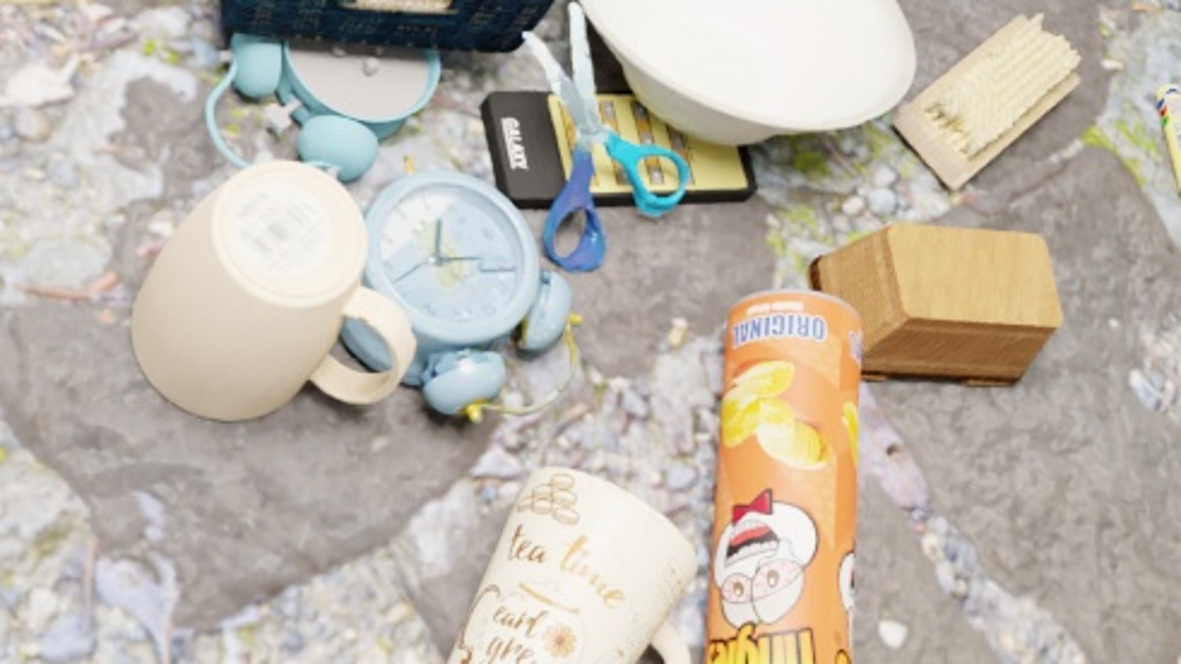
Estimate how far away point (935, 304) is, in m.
1.032
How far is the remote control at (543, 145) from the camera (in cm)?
105.8
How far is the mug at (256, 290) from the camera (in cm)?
90.0
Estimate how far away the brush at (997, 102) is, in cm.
115.5
